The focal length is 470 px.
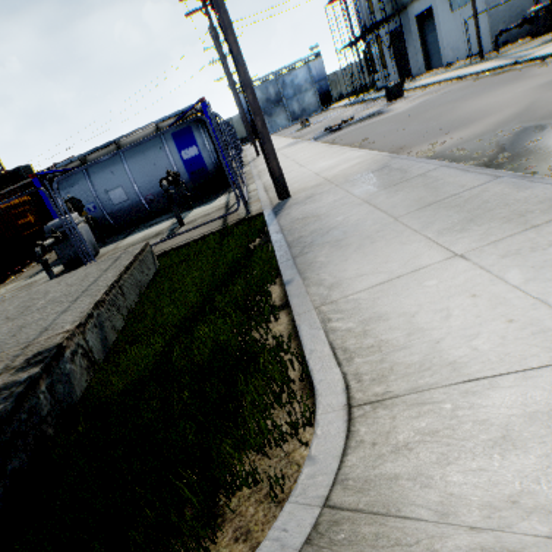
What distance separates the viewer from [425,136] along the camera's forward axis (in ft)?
41.1

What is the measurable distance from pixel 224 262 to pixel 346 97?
61268 millimetres

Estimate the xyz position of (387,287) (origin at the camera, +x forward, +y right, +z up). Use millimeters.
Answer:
(4149, 959, -134)

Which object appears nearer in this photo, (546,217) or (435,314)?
(435,314)

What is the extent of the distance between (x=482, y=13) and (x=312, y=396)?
33.1 metres

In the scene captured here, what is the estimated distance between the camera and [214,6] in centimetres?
958

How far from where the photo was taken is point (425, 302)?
143 inches

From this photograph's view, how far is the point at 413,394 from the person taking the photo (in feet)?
8.55

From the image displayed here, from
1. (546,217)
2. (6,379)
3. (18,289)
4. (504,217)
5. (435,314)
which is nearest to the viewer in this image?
(435,314)

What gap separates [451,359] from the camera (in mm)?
2803

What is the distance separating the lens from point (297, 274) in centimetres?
541

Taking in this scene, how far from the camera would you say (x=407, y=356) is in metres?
3.00

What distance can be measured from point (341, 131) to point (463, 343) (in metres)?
22.5

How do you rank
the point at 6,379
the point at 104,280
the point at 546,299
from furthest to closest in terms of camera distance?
1. the point at 104,280
2. the point at 6,379
3. the point at 546,299

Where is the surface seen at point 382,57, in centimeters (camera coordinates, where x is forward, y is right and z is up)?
(4080, 831, 1667)

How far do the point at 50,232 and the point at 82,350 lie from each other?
9622 mm

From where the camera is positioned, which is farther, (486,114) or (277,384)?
(486,114)

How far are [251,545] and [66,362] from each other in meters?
2.97

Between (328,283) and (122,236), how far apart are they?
13352 millimetres

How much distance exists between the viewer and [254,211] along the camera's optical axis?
1068 cm

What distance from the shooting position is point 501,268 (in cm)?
371

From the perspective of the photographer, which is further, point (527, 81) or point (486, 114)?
point (527, 81)

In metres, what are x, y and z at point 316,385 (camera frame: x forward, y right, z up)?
(3.05, 0.27, -0.74)
